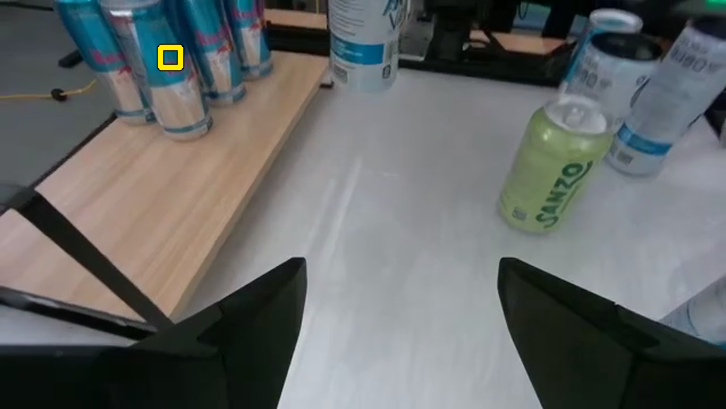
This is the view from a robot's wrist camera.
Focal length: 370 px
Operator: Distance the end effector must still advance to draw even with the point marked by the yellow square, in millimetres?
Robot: 254 millimetres
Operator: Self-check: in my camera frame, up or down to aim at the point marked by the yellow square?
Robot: up
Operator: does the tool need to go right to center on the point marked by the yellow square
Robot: no
